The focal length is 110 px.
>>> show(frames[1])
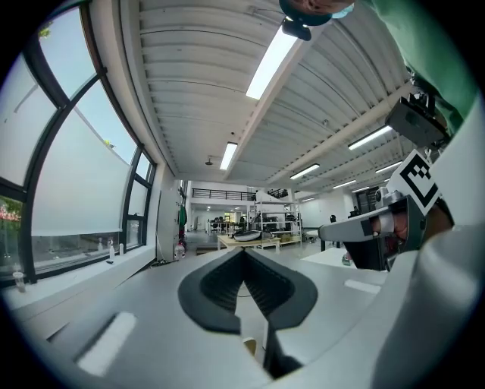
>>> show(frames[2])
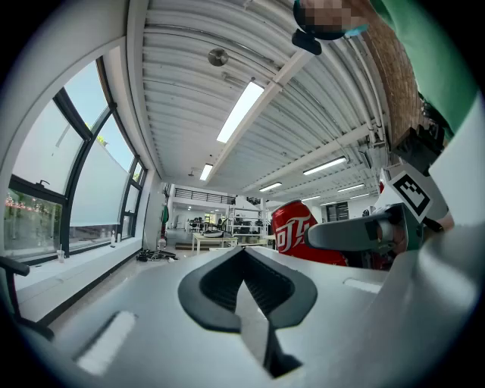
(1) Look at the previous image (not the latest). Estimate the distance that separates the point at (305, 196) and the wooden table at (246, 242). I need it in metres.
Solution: Approximately 4.18 m.
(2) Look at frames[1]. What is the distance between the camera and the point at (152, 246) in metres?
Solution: Approximately 2.23 m.
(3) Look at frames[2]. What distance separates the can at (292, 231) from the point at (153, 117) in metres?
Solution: Approximately 2.74 m.
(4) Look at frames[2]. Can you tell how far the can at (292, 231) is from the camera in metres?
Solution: Approximately 0.14 m.
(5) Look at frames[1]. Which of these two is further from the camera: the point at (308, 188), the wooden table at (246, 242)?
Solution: The more distant is the point at (308, 188).
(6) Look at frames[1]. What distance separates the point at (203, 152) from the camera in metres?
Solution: Looks like 2.94 m.
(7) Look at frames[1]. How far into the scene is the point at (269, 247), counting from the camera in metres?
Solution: 4.07 m.
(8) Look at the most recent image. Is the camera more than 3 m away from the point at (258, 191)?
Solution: yes
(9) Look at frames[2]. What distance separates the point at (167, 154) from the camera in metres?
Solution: I'd estimate 2.92 m.
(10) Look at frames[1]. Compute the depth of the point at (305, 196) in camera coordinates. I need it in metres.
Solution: Its depth is about 4.77 m.
